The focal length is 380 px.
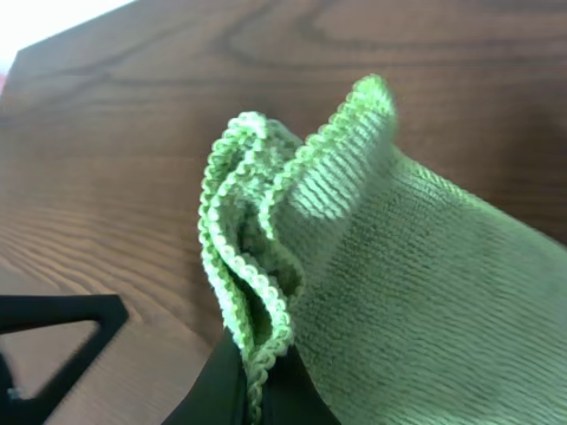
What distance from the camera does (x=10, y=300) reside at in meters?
0.155

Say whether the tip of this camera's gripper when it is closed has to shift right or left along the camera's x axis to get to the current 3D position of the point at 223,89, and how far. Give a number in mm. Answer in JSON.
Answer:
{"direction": "left", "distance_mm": 44}

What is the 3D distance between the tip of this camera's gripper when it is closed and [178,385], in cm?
20.2

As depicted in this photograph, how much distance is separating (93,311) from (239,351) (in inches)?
5.55

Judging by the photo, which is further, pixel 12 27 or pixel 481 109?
pixel 12 27

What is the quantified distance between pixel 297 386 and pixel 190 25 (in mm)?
399

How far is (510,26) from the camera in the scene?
21.6 centimetres

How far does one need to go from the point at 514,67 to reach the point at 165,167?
264mm

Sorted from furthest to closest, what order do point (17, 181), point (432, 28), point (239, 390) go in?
point (17, 181)
point (432, 28)
point (239, 390)

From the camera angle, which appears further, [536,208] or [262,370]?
[536,208]

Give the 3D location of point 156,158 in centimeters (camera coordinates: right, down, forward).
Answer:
(-11.9, -5.0, 35.0)

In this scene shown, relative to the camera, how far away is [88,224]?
38.1 centimetres

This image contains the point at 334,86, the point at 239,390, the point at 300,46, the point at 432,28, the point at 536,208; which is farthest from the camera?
the point at 300,46

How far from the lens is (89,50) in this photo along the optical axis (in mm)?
507

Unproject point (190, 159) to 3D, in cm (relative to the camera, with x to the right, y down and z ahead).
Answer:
(-8.0, -4.5, 32.4)

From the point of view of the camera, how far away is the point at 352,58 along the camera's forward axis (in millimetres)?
265

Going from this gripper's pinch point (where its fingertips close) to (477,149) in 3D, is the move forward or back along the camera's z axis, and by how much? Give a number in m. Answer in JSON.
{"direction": "forward", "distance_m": 0.112}

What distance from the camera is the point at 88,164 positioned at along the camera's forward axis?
41.6 centimetres

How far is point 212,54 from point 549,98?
26.4 centimetres

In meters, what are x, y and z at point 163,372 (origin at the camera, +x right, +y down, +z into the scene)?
(-0.088, 0.118, 0.275)

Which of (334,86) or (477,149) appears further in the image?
(334,86)

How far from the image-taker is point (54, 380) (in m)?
0.159

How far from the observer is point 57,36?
0.592m

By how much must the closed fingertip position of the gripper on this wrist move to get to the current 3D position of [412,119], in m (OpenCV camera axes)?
(0.083, -0.089, 0.135)

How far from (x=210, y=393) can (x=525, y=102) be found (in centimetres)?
21.2

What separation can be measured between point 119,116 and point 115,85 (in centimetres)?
5.2

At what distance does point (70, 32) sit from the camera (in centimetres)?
56.7
